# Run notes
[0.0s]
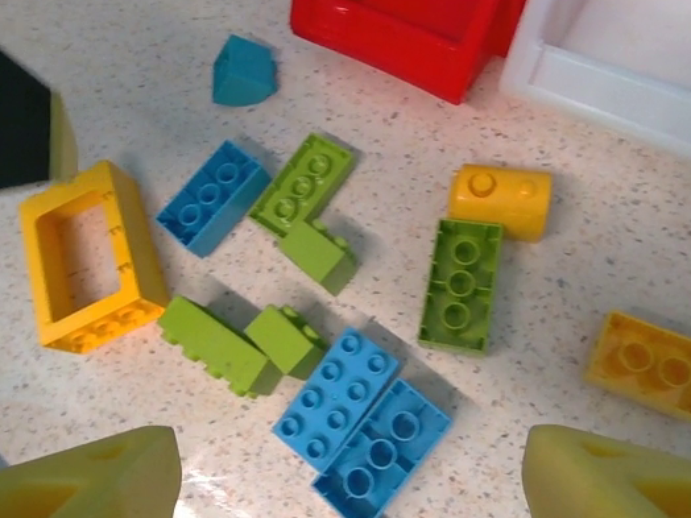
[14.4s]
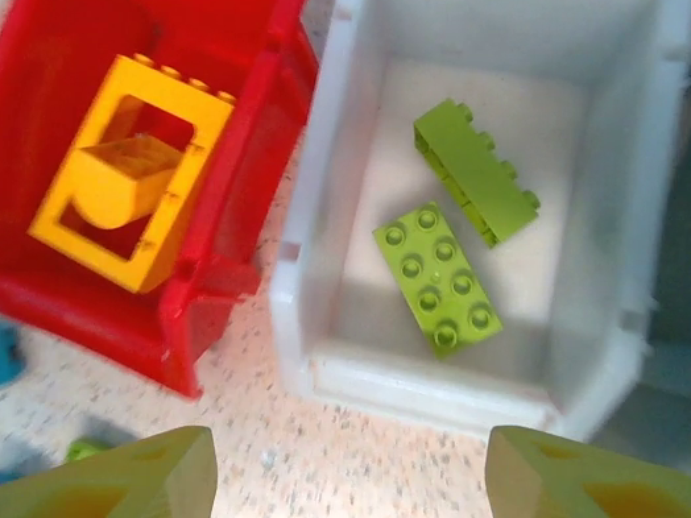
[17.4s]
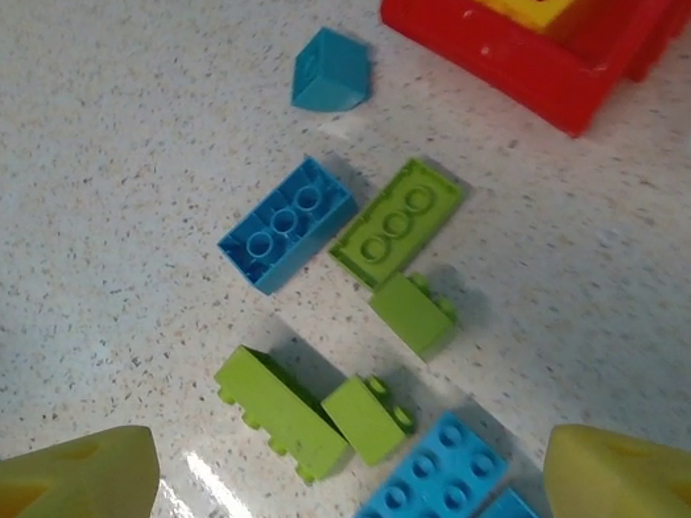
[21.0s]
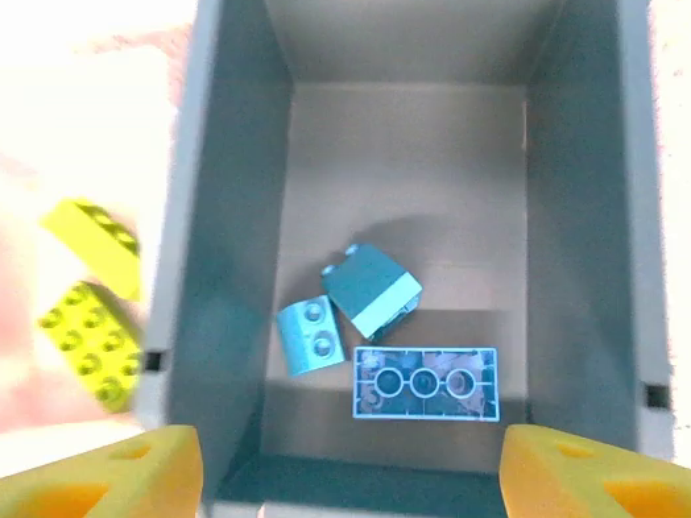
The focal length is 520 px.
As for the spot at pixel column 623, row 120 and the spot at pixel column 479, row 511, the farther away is the spot at pixel column 479, row 511.
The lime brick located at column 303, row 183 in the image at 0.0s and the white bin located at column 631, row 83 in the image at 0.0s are 17.2cm apart.
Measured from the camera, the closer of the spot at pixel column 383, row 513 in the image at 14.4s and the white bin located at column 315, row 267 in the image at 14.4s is the white bin located at column 315, row 267 in the image at 14.4s.
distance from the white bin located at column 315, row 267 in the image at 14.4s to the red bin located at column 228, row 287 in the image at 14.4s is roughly 4.5cm
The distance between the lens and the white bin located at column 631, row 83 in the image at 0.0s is 23.8cm.
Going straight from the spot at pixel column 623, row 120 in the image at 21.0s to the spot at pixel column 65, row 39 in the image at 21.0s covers 32.5cm.
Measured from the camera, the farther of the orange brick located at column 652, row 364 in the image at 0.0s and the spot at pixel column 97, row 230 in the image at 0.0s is the spot at pixel column 97, row 230 in the image at 0.0s.
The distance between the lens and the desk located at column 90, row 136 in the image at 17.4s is 32.2cm.
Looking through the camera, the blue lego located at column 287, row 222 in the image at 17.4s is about 25.6cm away.
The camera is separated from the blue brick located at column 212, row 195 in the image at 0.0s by 30.5cm.
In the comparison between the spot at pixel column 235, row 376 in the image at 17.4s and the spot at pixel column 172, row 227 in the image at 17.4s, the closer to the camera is the spot at pixel column 235, row 376 in the image at 17.4s.
